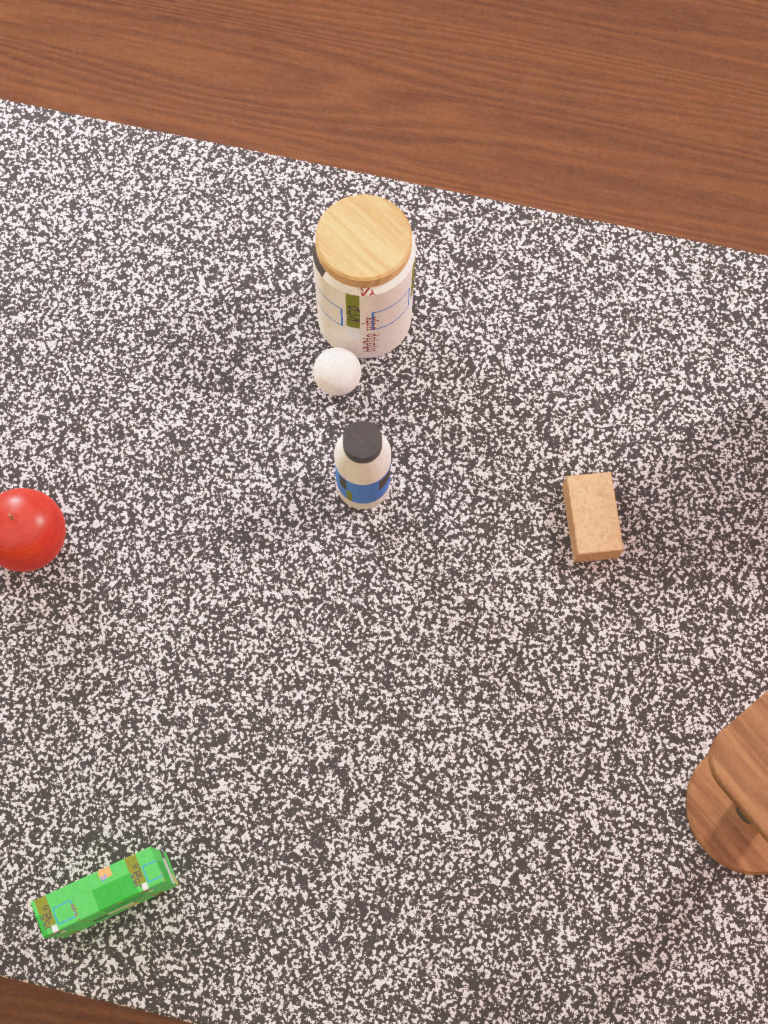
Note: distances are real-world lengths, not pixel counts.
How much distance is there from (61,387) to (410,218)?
13.24 inches

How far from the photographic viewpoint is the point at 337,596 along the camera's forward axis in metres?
1.068

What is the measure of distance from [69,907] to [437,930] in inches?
10.63

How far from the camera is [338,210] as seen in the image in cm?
101.3

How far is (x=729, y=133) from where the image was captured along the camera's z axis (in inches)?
78.11

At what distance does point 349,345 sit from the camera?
3.623 ft

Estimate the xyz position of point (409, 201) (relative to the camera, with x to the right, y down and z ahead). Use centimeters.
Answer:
(2.3, -27.5, 117.6)

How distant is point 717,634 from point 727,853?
170 millimetres

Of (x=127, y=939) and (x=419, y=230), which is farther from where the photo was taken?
(x=419, y=230)

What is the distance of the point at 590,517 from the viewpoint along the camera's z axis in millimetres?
1063

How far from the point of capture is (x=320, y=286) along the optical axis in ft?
3.412

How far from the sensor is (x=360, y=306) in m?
1.031

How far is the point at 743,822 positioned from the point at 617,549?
0.228 meters

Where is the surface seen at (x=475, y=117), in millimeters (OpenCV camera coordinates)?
(137, -590, 1988)

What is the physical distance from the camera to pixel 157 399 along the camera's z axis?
111.8cm

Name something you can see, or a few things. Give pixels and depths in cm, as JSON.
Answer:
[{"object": "bottle", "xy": [362, 465], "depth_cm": 100.8}]

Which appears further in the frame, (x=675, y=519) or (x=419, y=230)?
(x=419, y=230)

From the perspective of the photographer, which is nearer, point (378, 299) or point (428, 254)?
point (378, 299)
